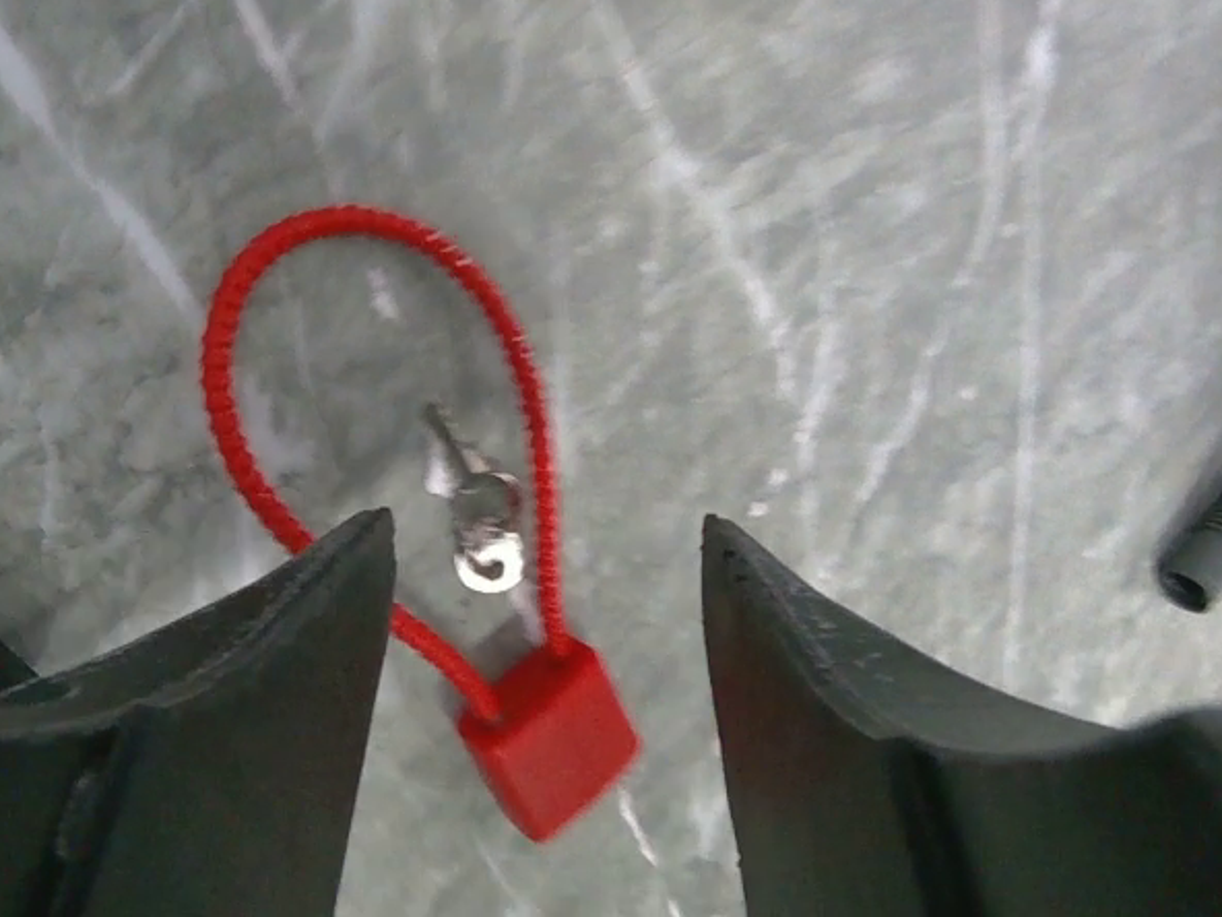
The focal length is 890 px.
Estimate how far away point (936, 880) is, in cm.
5.7
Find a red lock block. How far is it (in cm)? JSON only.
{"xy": [552, 752], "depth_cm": 18.9}
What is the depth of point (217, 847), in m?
0.077
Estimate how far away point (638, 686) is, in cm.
22.6
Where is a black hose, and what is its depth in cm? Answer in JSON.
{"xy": [1214, 546], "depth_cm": 36.1}
